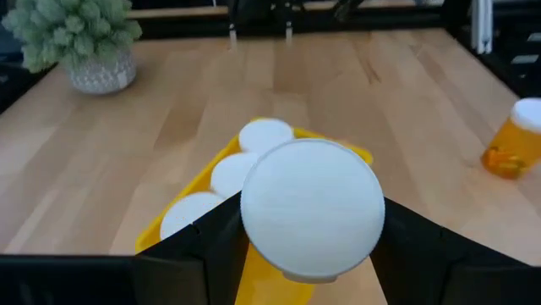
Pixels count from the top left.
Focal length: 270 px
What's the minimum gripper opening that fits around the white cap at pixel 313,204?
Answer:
~4.2 cm
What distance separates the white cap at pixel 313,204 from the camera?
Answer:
~8.2 cm
